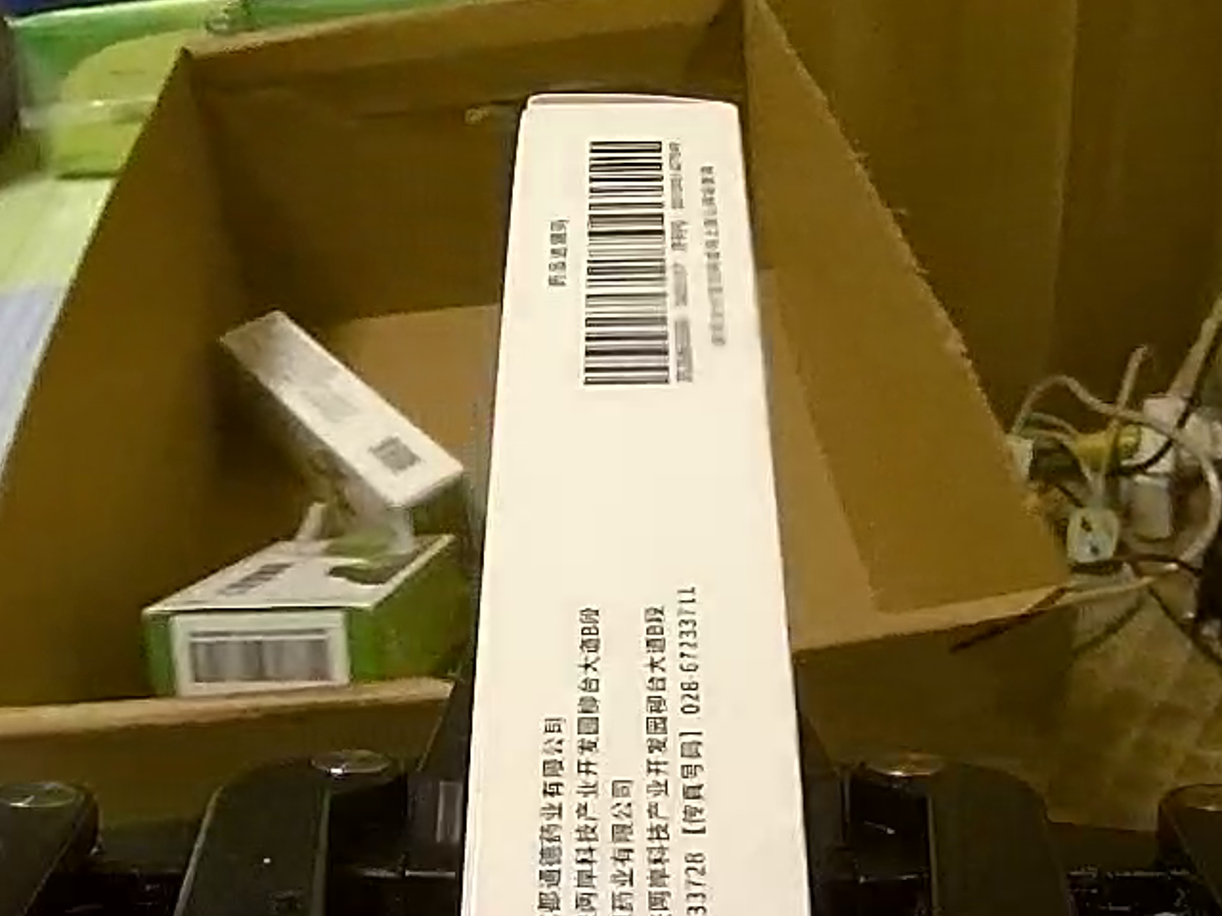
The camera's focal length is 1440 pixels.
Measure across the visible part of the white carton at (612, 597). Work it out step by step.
Actual size ≈ 2.2 cm
Edge pixels: (480, 597), (783, 597)
Size in pixels = 783 − 480 = 303 px
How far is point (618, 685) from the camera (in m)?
0.098
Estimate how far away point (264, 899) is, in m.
0.076
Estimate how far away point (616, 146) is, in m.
0.141
